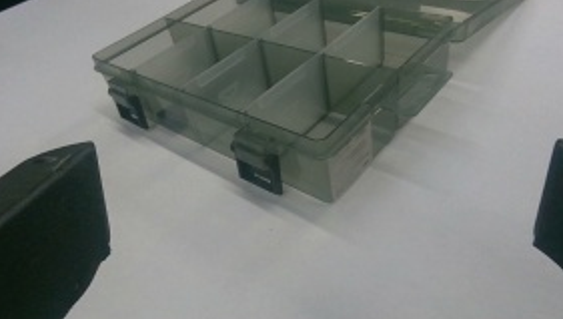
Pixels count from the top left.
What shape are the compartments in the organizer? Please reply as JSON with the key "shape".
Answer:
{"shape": "rectangular"}
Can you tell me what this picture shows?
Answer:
An open, see-through plastic case with divided sections sits on a white surface, with two black gripper fingers at the sides of the view.
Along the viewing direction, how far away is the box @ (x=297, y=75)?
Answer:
About 233 mm.
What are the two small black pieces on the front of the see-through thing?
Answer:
They are latches for keeping the lid closed.
